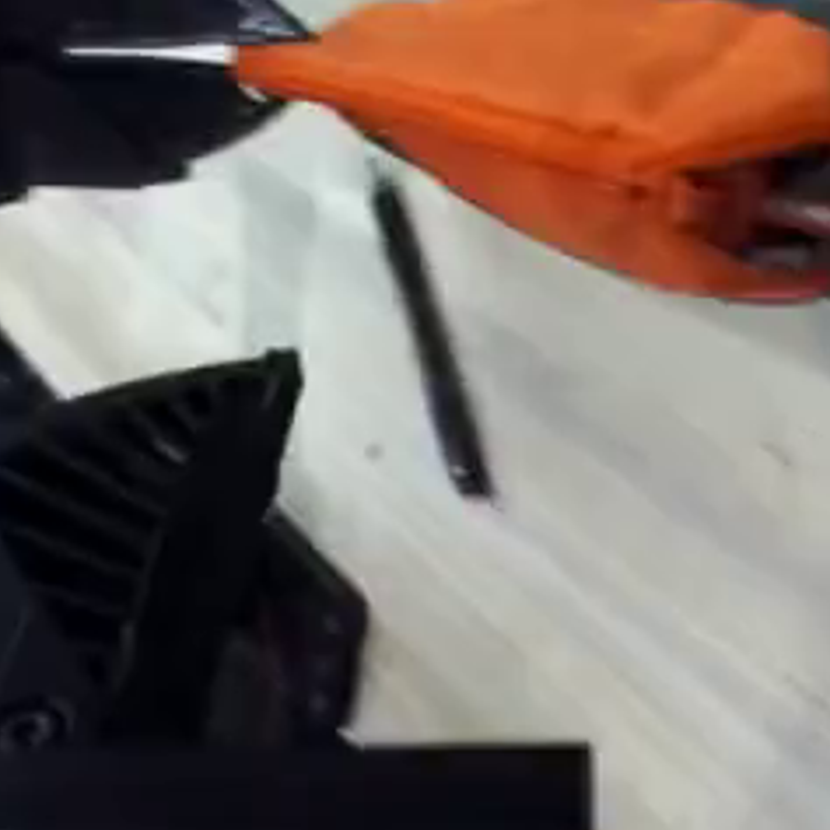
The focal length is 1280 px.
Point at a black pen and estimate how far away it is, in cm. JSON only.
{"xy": [393, 218], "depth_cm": 51.1}
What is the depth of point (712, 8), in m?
0.330
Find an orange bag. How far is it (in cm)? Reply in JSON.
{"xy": [649, 113], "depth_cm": 29.8}
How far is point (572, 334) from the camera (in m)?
0.443
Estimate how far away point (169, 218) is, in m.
0.674
